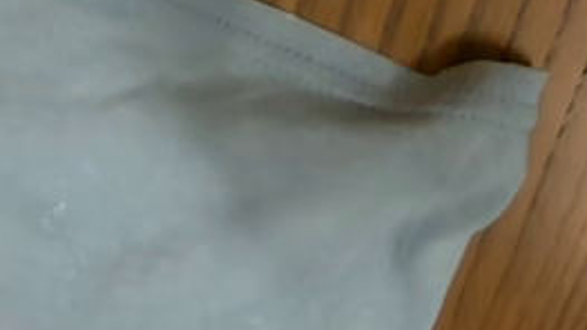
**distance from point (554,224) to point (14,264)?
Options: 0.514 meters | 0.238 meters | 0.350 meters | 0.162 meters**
0.162 meters

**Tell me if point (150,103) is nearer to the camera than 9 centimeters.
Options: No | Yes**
No

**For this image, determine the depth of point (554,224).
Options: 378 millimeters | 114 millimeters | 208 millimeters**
208 millimeters

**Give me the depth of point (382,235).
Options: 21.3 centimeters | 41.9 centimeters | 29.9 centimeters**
21.3 centimeters

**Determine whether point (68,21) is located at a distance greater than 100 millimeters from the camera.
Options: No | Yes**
Yes

